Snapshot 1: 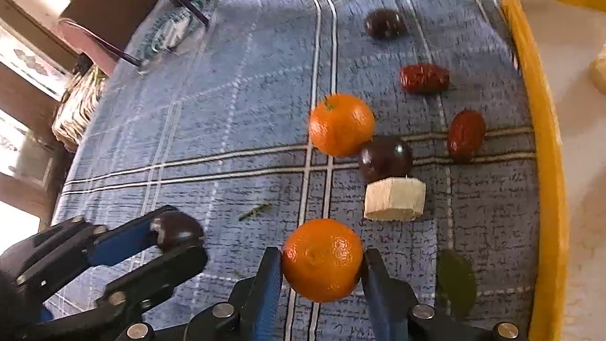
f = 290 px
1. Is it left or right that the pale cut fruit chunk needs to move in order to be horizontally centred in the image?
Left
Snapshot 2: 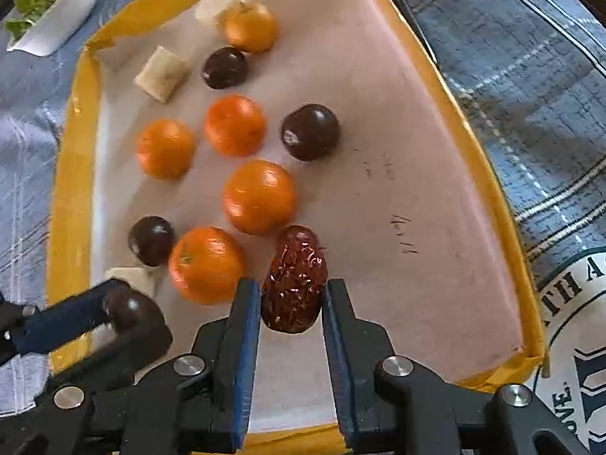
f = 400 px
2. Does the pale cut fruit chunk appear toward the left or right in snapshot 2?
Left
